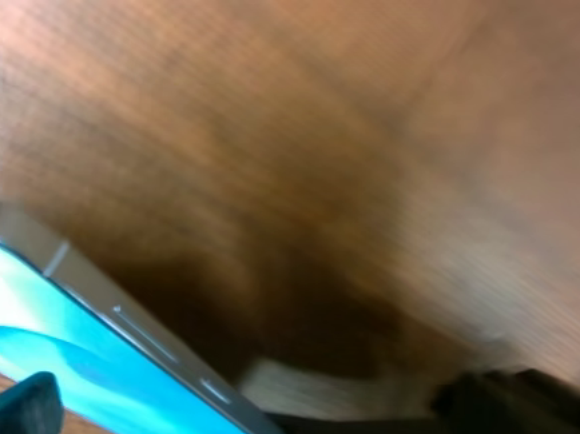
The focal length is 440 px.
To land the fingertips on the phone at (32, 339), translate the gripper 1.9 in to the left, 0.5 in up and 0.1 in forward.
